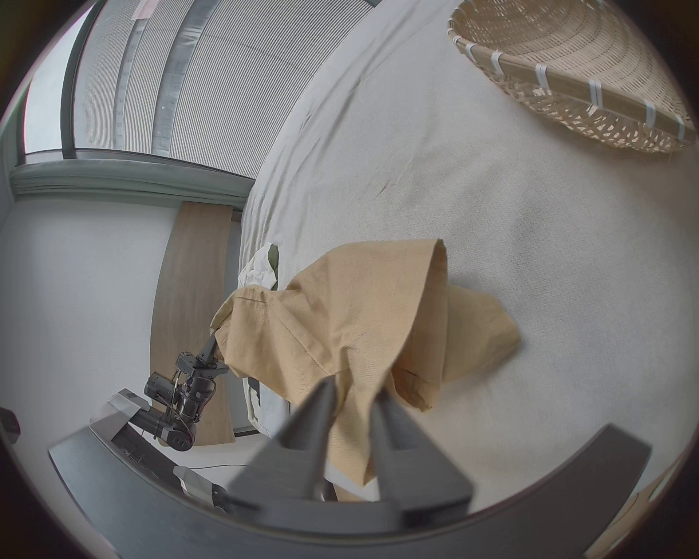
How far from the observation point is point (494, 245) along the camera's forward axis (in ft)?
0.432

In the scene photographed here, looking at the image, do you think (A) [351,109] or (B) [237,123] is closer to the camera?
(A) [351,109]

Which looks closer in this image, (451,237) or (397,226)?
(451,237)

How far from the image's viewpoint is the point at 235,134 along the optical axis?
873 mm

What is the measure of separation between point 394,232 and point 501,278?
12.7 centimetres

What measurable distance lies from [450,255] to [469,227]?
3.1 cm

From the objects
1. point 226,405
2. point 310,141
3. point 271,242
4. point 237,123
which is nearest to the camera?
point 310,141

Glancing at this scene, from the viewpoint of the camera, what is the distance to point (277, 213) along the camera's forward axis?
0.576 meters

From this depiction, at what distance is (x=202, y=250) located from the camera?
99.0cm

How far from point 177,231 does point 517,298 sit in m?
1.514

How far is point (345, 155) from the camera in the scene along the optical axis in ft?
1.014

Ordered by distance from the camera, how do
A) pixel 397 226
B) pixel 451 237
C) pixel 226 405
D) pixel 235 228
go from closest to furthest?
pixel 451 237, pixel 397 226, pixel 226 405, pixel 235 228

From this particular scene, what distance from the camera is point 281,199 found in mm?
562

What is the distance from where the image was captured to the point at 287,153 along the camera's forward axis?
60.5 centimetres

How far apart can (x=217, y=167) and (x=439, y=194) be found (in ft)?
4.859

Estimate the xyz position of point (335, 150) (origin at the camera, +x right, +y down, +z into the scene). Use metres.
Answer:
(-0.027, -0.263, 0.337)

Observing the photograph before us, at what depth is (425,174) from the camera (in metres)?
0.186

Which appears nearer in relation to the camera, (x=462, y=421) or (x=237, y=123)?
(x=462, y=421)

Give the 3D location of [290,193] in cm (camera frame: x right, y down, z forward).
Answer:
(-16.9, -25.0, 50.2)

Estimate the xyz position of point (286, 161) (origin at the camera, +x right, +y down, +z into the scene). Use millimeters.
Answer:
(-226, -423, 588)

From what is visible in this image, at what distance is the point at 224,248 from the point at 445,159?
4.255ft

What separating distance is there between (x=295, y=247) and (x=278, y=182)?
13.84 inches

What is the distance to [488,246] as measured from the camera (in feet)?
0.445
